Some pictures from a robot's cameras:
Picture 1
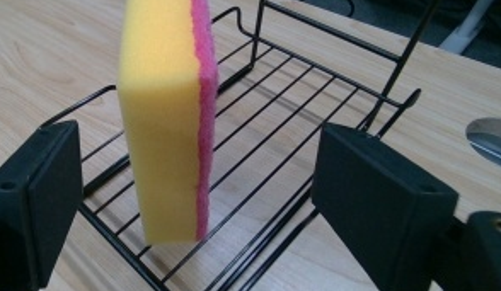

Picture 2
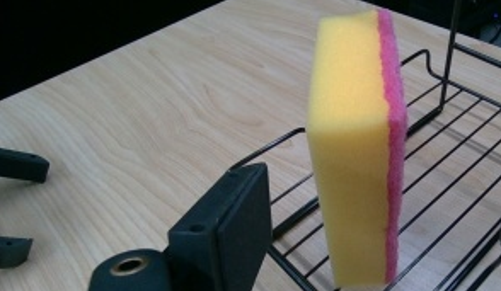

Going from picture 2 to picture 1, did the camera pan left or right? right
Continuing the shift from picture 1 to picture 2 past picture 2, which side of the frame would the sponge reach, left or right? right
